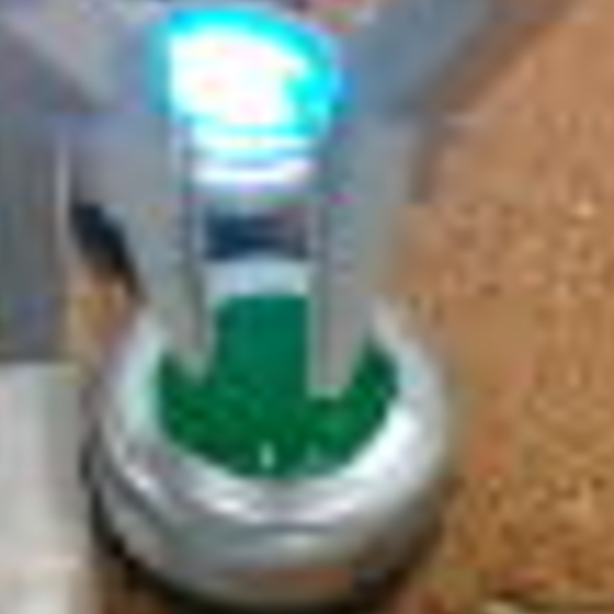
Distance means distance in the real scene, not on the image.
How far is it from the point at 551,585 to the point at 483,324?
0.067 metres

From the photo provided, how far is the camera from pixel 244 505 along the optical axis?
0.678 ft

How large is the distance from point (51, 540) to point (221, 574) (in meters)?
0.554

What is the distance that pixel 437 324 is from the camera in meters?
0.282

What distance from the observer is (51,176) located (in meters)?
1.454

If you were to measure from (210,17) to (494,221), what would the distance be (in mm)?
89

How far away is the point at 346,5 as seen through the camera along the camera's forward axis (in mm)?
357

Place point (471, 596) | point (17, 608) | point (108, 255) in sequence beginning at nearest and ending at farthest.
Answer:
point (471, 596) → point (108, 255) → point (17, 608)

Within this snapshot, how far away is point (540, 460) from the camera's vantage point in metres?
0.260

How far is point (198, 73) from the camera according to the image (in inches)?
10.32

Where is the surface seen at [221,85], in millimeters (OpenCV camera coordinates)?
(-19, -48, 260)

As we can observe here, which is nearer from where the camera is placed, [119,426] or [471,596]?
[119,426]

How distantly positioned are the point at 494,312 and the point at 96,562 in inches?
4.41

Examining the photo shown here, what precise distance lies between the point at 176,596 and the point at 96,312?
0.250ft

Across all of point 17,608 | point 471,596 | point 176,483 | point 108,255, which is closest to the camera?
point 176,483

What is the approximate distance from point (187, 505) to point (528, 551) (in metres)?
0.078

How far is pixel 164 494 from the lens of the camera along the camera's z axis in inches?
8.22

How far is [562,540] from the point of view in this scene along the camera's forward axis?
0.814ft

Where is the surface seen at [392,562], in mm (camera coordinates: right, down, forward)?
(16, 47, 220)

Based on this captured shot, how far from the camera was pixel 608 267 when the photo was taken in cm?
29.9

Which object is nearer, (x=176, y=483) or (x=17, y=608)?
(x=176, y=483)

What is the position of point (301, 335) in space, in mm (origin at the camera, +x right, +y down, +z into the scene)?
(-1, 5, 225)

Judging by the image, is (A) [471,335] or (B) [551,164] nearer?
(A) [471,335]
